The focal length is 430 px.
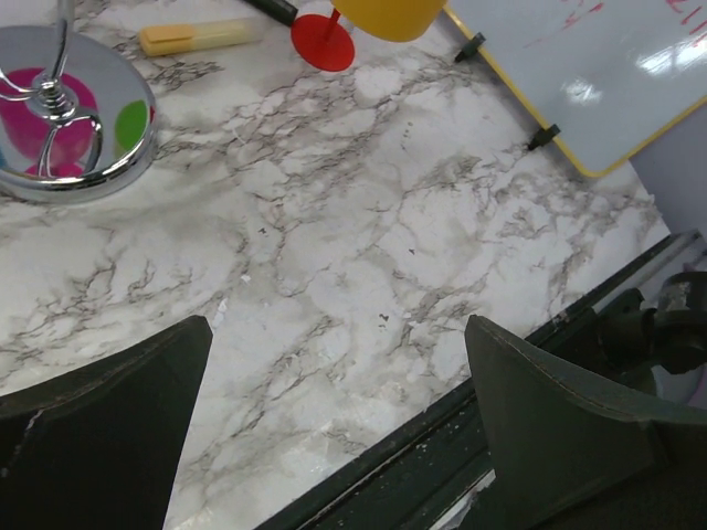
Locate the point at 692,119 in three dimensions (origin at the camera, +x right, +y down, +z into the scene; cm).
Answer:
(48.8, -21.9, 62.3)

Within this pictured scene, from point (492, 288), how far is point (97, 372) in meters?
0.43

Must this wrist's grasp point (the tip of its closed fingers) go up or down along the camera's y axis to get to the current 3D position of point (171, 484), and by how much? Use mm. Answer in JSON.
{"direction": "down", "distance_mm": 40}

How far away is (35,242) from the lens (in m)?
0.31

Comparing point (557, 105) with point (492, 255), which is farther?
point (557, 105)

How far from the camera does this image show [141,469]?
4.00 inches

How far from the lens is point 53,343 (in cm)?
29.8

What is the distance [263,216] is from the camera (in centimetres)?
39.0

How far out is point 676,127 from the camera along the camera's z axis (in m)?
0.64

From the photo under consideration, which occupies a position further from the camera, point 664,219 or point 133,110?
point 664,219

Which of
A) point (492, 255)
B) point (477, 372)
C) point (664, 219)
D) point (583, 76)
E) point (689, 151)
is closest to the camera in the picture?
point (477, 372)

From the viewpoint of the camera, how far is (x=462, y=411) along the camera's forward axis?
0.42 metres

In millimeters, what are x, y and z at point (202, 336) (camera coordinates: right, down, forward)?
(-51, 22, 142)

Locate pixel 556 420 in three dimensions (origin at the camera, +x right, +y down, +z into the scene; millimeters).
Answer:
(39, 29, 83)

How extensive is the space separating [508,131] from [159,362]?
558 mm

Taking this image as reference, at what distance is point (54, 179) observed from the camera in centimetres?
31.0

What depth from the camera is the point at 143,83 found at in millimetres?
360

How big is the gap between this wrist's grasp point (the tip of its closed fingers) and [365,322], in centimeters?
25.4

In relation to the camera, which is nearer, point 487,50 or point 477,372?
point 477,372

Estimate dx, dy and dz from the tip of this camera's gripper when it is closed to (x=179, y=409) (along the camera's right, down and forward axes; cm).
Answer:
(-4.4, 2.1, -2.6)

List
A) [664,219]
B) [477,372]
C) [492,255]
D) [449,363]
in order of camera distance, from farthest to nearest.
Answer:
[664,219], [492,255], [449,363], [477,372]

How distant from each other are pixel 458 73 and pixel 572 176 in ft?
0.69

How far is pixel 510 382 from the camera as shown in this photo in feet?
0.35

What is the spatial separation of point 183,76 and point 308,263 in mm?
208

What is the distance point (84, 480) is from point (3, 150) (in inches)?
12.64

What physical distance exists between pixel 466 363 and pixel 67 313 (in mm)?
348

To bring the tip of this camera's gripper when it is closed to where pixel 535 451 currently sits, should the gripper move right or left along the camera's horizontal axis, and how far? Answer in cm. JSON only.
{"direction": "right", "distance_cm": 4.5}
